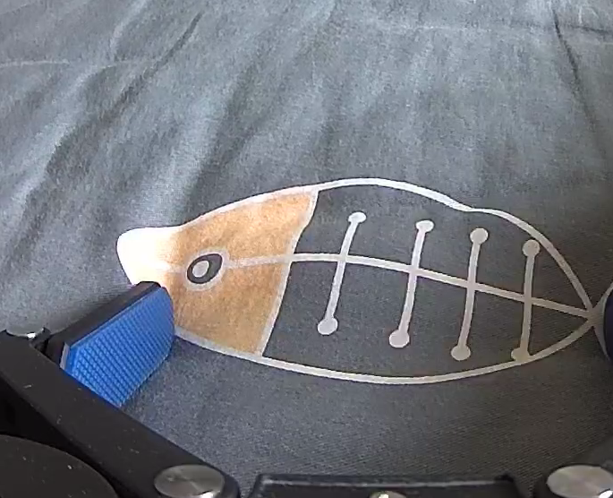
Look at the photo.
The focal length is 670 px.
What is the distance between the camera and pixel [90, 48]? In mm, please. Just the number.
212

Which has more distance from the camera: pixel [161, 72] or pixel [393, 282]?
pixel [161, 72]

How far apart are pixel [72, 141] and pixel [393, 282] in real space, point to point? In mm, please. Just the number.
99

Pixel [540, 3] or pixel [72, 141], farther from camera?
pixel [540, 3]

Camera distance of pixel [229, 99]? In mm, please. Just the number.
186

